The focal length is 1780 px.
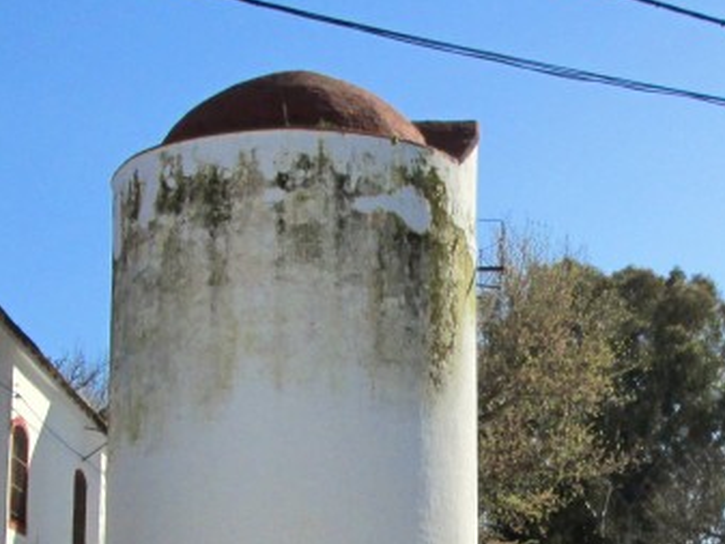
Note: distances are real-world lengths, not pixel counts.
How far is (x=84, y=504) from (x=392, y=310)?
42.5 ft

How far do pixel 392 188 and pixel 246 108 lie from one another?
2.50 metres

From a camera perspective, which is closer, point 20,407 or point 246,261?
point 246,261

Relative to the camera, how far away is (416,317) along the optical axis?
2492cm

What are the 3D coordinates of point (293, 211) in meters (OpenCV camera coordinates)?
(-0.96, -0.84, 24.83)

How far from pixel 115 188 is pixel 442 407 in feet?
20.0

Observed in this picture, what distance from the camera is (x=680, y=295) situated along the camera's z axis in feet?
192

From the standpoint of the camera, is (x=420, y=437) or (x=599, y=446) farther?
(x=599, y=446)

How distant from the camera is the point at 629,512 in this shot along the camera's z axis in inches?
2158

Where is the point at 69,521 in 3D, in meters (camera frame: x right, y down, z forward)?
(-5.50, 4.70, 33.50)

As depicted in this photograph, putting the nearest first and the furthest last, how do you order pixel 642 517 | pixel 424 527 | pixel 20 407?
pixel 424 527
pixel 20 407
pixel 642 517

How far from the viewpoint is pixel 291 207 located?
978 inches

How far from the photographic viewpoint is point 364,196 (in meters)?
25.0

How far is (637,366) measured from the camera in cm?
5640

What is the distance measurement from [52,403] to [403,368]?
10.6m

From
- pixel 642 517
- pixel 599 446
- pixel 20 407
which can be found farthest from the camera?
pixel 642 517

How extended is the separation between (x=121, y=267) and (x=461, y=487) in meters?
5.95

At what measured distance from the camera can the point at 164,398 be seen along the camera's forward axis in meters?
24.9

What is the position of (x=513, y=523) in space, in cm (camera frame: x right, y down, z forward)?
(345, 575, 4040)

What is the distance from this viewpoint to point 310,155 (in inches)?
984

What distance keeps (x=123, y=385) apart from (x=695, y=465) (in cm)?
3430

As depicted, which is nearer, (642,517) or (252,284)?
(252,284)

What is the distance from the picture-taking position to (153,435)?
24.9m
